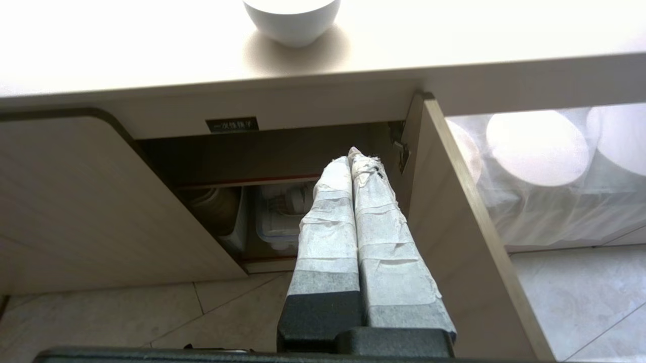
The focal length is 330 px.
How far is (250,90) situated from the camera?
375 mm

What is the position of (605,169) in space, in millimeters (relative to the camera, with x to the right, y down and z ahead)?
(696, -34, 808)

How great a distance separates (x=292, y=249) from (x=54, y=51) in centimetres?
80.3

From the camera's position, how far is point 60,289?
1.079 metres

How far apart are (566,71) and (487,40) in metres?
0.102

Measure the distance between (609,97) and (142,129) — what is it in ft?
2.083

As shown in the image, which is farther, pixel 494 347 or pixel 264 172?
pixel 264 172

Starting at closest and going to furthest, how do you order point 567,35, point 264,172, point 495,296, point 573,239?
point 495,296 → point 567,35 → point 264,172 → point 573,239

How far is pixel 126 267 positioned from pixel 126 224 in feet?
1.136

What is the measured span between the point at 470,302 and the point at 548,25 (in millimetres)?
342

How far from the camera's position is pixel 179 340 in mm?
1076

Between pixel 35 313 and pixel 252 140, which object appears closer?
pixel 252 140

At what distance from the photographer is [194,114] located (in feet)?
1.340

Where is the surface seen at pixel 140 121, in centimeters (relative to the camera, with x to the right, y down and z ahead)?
(-23.7, -7.8, 41.1)

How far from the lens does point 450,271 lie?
385mm

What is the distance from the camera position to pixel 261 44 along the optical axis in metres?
0.382

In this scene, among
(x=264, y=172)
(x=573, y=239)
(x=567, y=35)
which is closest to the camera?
(x=567, y=35)

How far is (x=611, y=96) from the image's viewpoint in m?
0.448

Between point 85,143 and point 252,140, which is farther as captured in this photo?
point 252,140

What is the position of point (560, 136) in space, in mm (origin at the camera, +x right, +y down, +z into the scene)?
(595, -117, 824)

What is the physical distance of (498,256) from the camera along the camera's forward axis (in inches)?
11.63

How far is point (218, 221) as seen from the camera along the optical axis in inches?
37.15

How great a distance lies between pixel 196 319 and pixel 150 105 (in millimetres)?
938
